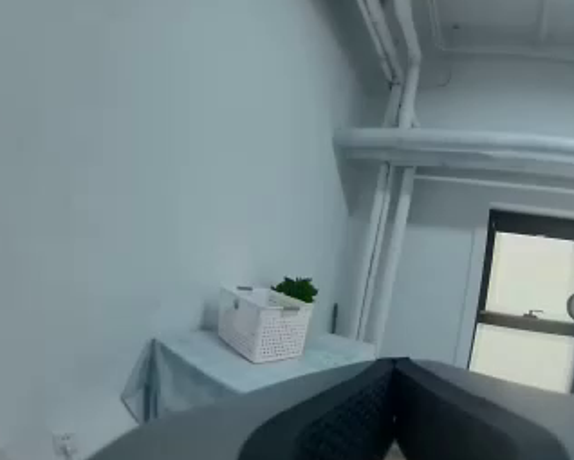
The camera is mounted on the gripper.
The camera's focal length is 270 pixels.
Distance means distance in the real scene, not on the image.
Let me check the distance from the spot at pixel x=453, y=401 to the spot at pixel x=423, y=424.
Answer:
0.02 metres
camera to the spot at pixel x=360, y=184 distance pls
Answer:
2.30 metres
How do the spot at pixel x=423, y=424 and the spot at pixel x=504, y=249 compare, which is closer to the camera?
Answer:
the spot at pixel x=423, y=424
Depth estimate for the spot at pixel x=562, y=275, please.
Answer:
1.41 metres
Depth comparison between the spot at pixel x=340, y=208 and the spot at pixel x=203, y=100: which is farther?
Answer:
the spot at pixel x=340, y=208
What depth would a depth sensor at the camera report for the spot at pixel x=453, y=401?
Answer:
0.06 metres
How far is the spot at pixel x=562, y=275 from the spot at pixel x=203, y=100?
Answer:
2.68 metres
